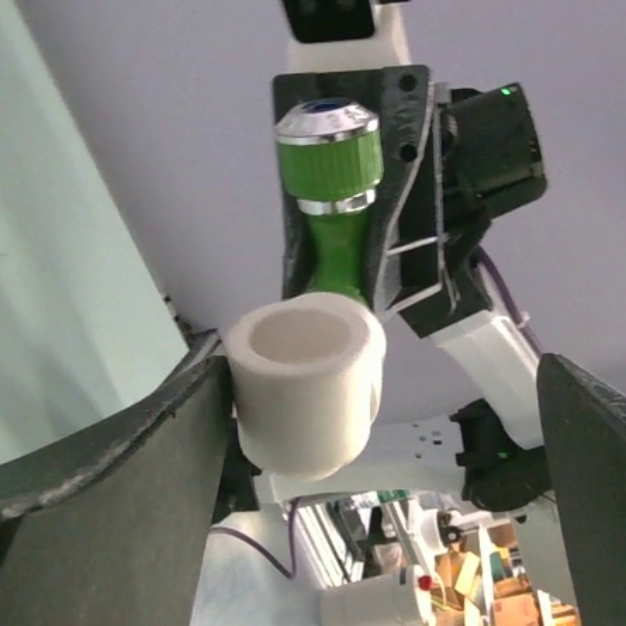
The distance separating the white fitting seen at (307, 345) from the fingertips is 0.020 m.
